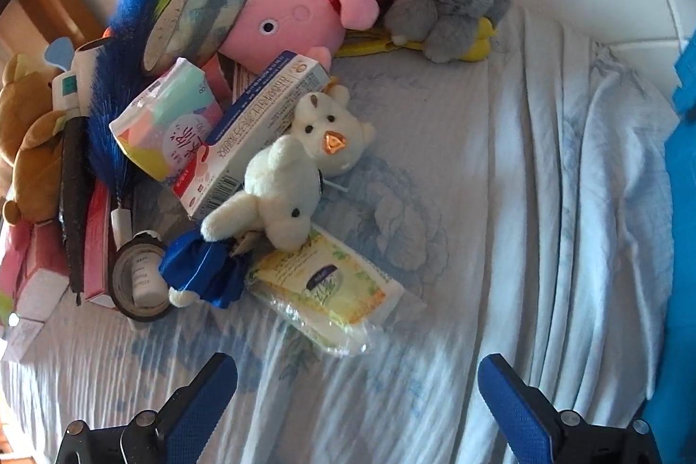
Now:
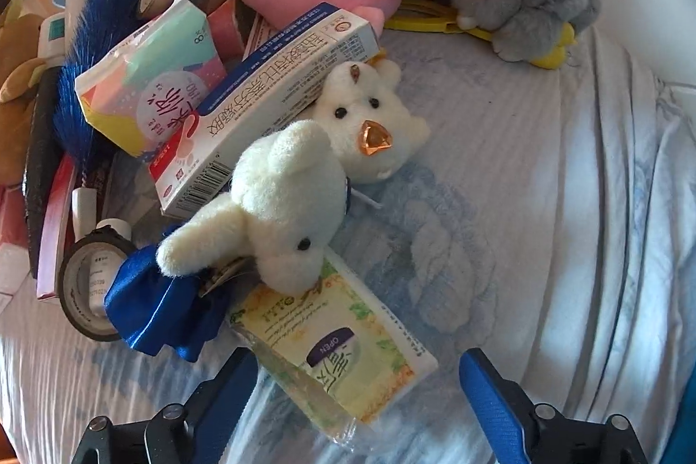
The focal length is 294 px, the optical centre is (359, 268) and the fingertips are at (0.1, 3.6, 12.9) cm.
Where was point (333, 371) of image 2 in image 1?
[325, 291]
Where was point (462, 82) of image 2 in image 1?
[401, 89]
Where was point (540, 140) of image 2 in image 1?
[470, 119]
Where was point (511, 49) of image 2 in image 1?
[439, 53]
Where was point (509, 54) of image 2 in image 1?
[439, 57]
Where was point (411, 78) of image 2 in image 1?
[361, 94]
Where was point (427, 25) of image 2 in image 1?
[371, 48]
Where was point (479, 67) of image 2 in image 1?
[415, 73]
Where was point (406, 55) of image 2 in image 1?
[356, 77]
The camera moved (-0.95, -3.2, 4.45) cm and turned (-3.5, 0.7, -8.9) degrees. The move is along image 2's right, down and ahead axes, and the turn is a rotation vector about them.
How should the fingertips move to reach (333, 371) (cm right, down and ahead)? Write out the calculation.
Same point in image 1: (325, 291)
Lens distortion: small
Without the rotation = (325, 291) rotated by (3.5, -0.7, 8.9) degrees = (320, 267)
Shift in y = 267 - 371 = -104 px
Pixels from centre = 267 - 268 = -1 px
Depth = (focal length * move down - pixels from centre * move ahead) / shift = (294 * (-3.2) - (-1) * 4.45) / (-104) = (-940.8 - (-4.45)) / (-104) = -936.35 / (-104) = 9.0 cm
Right of the camera ~ -0.9 cm
Down from the camera ~ 3.3 cm
Offset = (right, down, depth) - fingertips = (-0.9, 3.3, 9.0) - (0.1, 3.6, 12.9) = (-1.0, -0.3, -3.9) cm
Between the fingers? maybe
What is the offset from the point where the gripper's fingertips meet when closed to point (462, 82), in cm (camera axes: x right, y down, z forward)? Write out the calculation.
Same point in image 1: (401, 89)
Lens distortion: too large to triangulate
Estimated depth ~ 14.3 cm
Right of the camera ~ 6.2 cm
Down from the camera ~ -11.2 cm
Offset = (right, down, depth) - fingertips = (6.2, -11.2, 14.3) - (0.1, 3.6, 12.9) = (6.1, -14.8, 1.4) cm
Between the fingers? no
